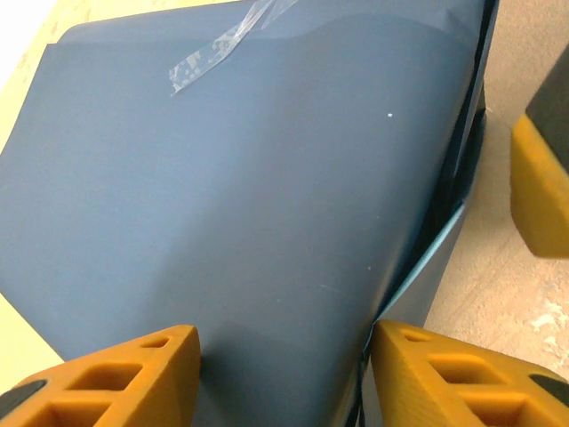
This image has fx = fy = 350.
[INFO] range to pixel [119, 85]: 14.5 cm
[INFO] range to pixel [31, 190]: 16.1 cm
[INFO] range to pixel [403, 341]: 7.8 cm
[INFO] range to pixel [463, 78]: 8.8 cm
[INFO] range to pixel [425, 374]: 6.4 cm
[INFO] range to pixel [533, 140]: 7.6 cm
